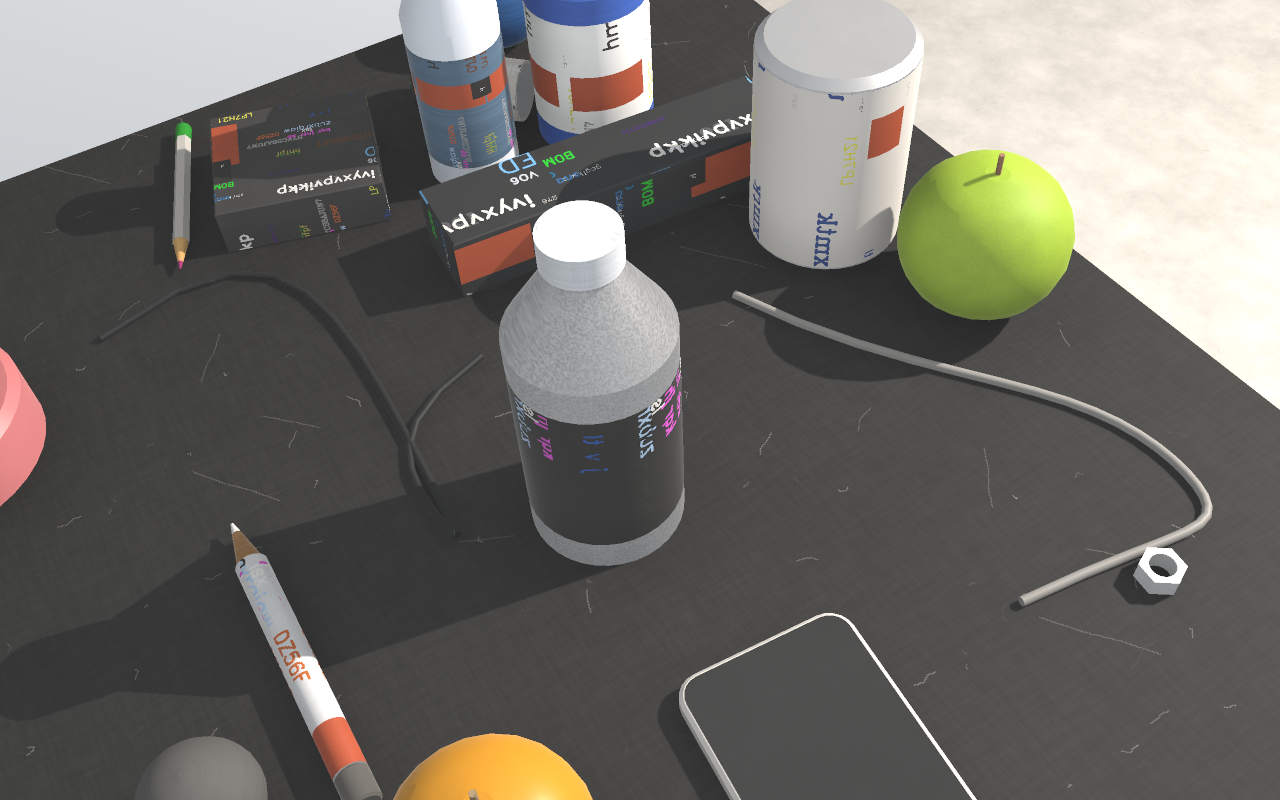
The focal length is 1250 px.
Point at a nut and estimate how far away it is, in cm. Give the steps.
Position in the image: (1165, 562)
Opposite edges: (1149, 593), (1171, 548)
Size in pixels = sqrt((1171 - 1149)^2 + (593 - 548)^2) = 50 px
Actual size ≈ 2.0 cm
Distance from the camera = focal length * actual size / size in pixels = 1250 * 2.0 / 50 = 50.0 cm
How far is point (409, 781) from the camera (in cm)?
39.1
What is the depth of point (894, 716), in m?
0.446
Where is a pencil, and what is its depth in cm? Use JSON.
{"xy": [182, 191], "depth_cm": 65.5}
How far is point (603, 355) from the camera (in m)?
0.419
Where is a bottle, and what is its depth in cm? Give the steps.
Position in the image: (595, 391)
Opposite edges: (507, 386), (680, 379)
Size in pixels = sqrt((680 - 507)^2 + (386 - 379)^2) = 173 px
Actual size ≈ 6.1 cm
Distance from the camera = focal length * actual size / size in pixels = 1250 * 6.1 / 173 = 44.1 cm
